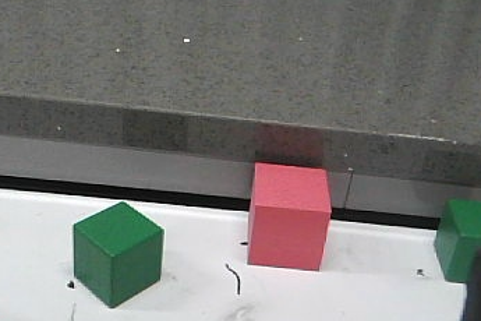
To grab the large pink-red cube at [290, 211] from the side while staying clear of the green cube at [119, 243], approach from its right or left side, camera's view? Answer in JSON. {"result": "right"}
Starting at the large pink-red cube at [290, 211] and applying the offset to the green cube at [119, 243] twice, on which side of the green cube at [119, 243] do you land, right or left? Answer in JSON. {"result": "left"}
